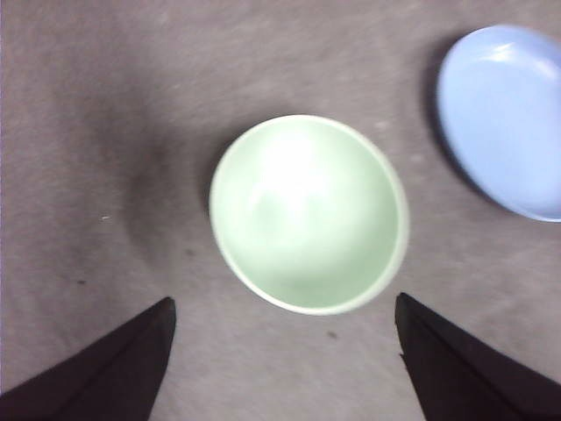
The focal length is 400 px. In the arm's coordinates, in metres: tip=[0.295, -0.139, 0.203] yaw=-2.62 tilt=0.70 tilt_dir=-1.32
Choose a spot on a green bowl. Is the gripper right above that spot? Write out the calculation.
Green bowl: pixel (308, 213)
Spot straight below the gripper: (235, 326)
Offset right in the picture ≈ 0.053 m
Offset up in the picture ≈ 0.085 m
Picture right, in the arm's axes = (cos(yaw), sin(yaw)) = (cos(-2.62), sin(-2.62)) = (-0.867, -0.498)
Picture up, in the arm's axes = (-sin(yaw), cos(yaw)) = (0.498, -0.867)
Move = offset right · picture right + offset up · picture up = 0.053 · (-0.867, -0.498) + 0.085 · (0.498, -0.867) = (-0.004, -0.100) m
Target = tip + move = (0.295, -0.139) + (-0.004, -0.100) = (0.291, -0.239) m
Length of the move = √((-0.004)² + (-0.100)²) = 0.100 m
Lined up (within 0.02 m)? 0.100 ≥ 0.02, so no
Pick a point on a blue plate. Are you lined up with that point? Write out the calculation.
Blue plate: pixel (508, 118)
Spot straight below the gripper: (235, 326)
Offset right in the picture ≈ 0.262 m
Offset up in the picture ≈ 0.197 m
Picture right, in the arm's axes = (cos(yaw), sin(yaw)) = (cos(-2.62), sin(-2.62)) = (-0.867, -0.498)
Picture up, in the arm's axes = (-sin(yaw), cos(yaw)) = (0.498, -0.867)
Move = offset right · picture right + offset up · picture up = 0.262 · (-0.867, -0.498) + 0.197 · (0.498, -0.867) = (-0.129, -0.301) m
Target = tip + move = (0.295, -0.139) + (-0.129, -0.301) = (0.166, -0.440) m
Length of the move = √((-0.129)² + (-0.301)²) = 0.327 m
Lined up (within 0.02 m)? 0.327 ≥ 0.02, so no
